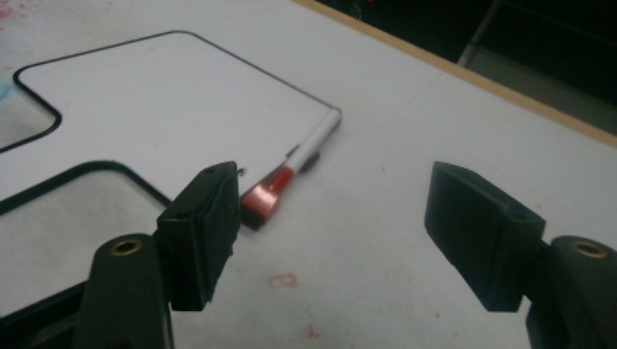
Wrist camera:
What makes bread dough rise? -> Usually yeast
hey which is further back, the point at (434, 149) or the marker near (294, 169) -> the point at (434, 149)
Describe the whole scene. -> A small whiteboard with a black edge and a cut-out handle lies on a pale table that has some red marks on it. A white marker with a red and dark end rests along the board's edge. Two black gripper fingers are open in the foreground, and the area beyond the table is dark.
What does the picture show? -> A red and white marker lies on a small black-edged whiteboard, with two dark gripper fingers in the foreground.
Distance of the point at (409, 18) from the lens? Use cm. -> roughly 167.7 centimetres
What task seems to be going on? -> The gripper seems to be reaching to pick up the marker.
